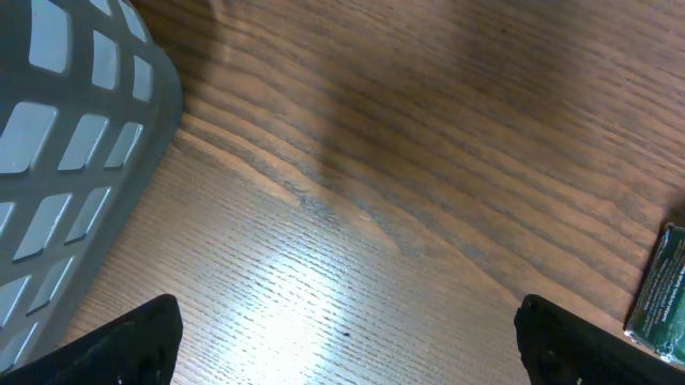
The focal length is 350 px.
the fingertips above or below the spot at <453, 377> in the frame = above
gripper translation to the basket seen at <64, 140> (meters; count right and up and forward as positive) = [-0.09, 0.04, 0.04]
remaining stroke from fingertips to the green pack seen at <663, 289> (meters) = 0.06
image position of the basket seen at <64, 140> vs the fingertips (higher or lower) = higher
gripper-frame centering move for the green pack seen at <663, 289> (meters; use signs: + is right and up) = [0.16, -0.05]
